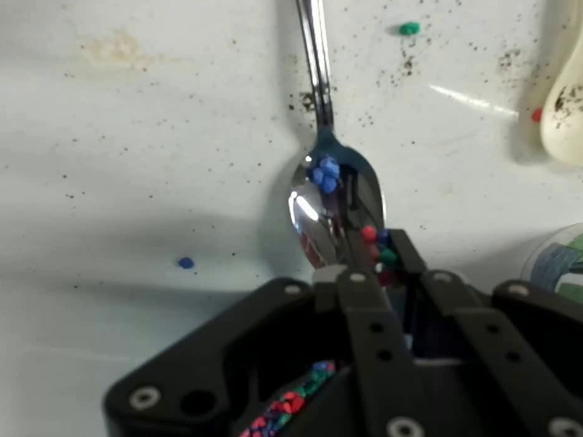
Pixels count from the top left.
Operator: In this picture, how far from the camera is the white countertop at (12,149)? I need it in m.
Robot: about 0.184 m
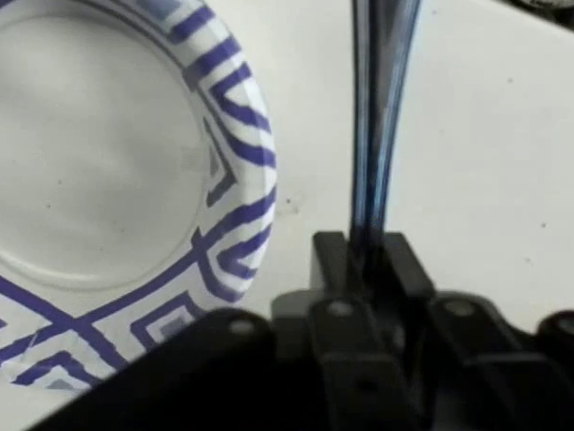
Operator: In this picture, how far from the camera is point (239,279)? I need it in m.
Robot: about 0.213 m
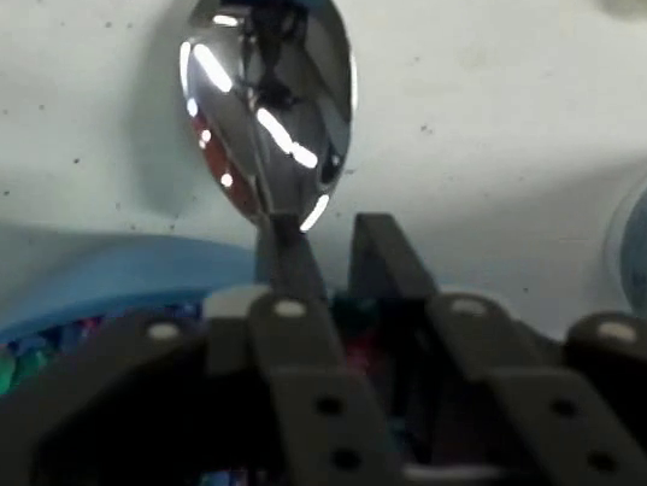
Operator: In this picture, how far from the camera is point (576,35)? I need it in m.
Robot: about 0.240 m
